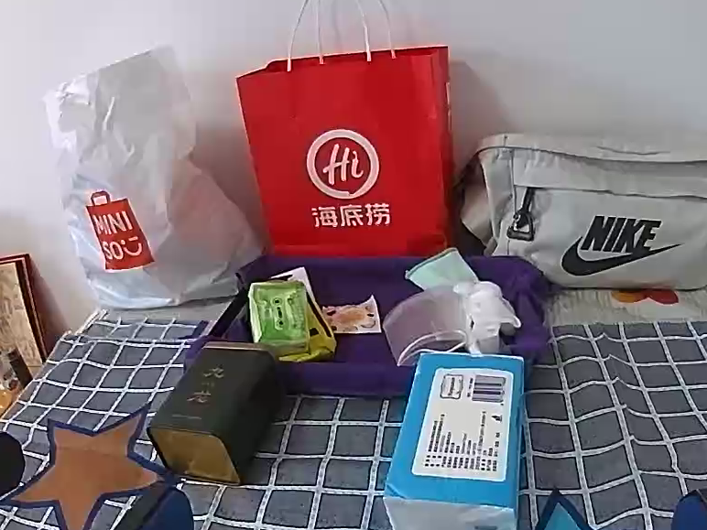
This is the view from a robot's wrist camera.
**Question:** For the purple tray at (363, 368) and the blue tissue pack at (459, 447), which is farther from the camera?
A) the blue tissue pack B) the purple tray
**Answer:** B

**Question:** Does the green packet at (276, 302) measure wider than 0.08 m across?
A) Yes B) No
**Answer:** B

**Question:** Estimate depth: the red bag at (353, 133).
A) 0.94 m B) 0.60 m
**Answer:** B

**Question:** The green packet at (276, 302) — depth?
A) 0.55 m B) 0.85 m
**Answer:** A

